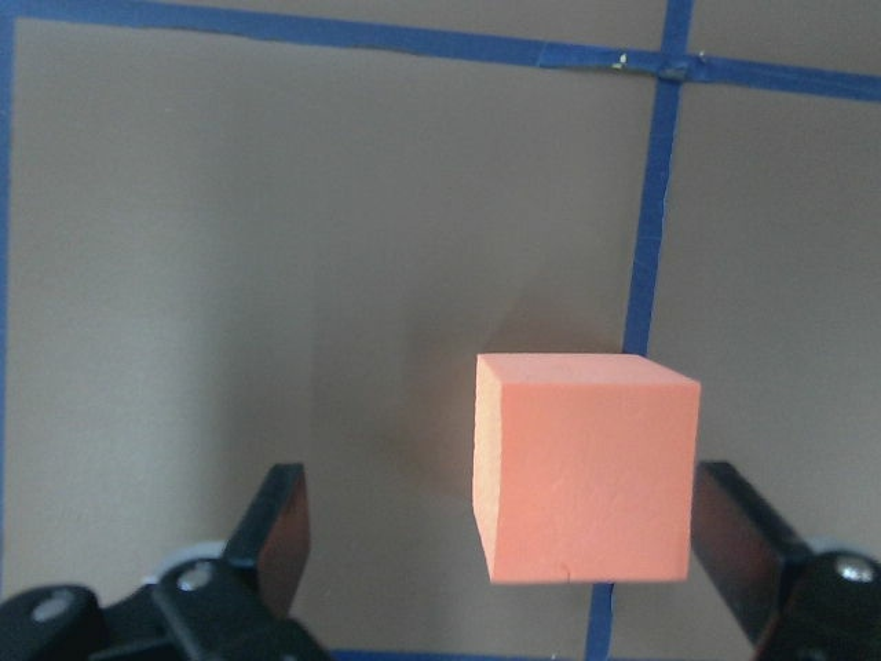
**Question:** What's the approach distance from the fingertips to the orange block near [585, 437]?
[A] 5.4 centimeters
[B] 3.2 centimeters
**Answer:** B

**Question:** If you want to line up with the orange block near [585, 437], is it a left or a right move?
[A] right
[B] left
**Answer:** A

